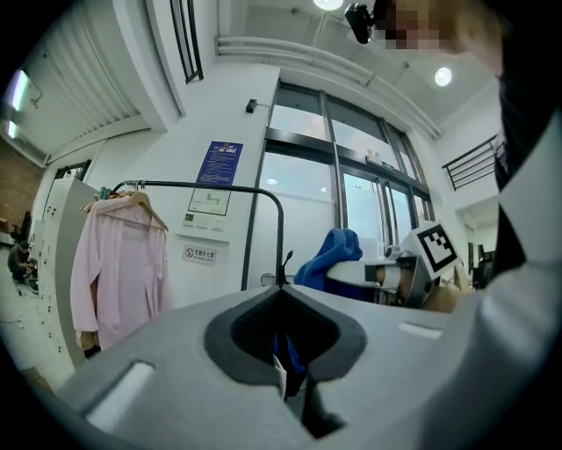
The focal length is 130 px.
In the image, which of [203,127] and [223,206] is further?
[203,127]

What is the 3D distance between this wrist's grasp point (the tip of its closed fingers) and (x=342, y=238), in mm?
103

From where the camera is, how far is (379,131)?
2231 mm

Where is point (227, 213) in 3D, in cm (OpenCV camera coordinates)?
(-38.5, -7.9, 91.6)

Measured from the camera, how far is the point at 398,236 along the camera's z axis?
4.866 feet

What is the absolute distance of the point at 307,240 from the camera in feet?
4.260

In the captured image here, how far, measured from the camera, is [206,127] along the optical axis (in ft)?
3.443

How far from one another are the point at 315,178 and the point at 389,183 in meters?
1.283

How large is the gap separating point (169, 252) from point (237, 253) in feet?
1.759

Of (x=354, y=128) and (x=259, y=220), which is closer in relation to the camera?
(x=259, y=220)

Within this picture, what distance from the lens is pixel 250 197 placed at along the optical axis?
3.352 feet

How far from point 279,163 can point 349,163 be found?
0.951m

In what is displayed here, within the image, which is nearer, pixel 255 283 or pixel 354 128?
pixel 255 283

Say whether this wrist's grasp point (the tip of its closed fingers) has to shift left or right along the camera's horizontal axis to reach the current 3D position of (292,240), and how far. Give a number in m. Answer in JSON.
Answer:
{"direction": "right", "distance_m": 0.104}

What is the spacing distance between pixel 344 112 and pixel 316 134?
1308 mm

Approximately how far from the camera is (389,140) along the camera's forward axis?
2.124 m

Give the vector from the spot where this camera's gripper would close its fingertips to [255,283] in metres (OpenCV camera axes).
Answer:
(-0.244, 0.483, 1.014)

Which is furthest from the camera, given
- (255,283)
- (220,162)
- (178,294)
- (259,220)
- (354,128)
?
(354,128)

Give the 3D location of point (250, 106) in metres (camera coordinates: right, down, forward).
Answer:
(-0.324, -1.246, 1.118)

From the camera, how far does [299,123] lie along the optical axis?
1.771 metres

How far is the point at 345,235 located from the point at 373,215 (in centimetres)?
179.9

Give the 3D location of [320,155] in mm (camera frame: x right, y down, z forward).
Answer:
(504, -898, 1576)

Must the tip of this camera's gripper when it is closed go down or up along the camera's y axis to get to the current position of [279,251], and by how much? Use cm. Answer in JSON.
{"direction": "down", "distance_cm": 5.7}

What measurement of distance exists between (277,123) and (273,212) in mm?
1419

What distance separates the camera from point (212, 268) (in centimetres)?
85.2

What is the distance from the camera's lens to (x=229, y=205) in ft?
3.051

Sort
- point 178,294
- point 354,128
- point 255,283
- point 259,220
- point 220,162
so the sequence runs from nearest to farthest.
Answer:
point 178,294
point 220,162
point 255,283
point 259,220
point 354,128
